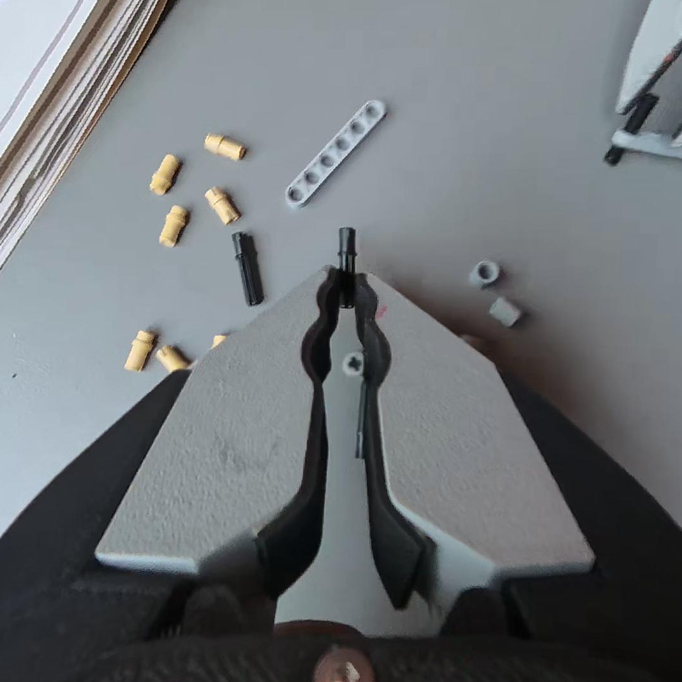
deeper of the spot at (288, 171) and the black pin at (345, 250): The spot at (288, 171).
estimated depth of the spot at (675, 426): 6.6 inches.
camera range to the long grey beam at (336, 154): 6.7 inches.
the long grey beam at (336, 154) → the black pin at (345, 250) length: 1.7 inches.
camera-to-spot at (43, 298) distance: 6.4 inches.
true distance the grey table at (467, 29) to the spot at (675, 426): 6.1 inches.
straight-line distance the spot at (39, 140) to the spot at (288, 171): 3.1 inches.
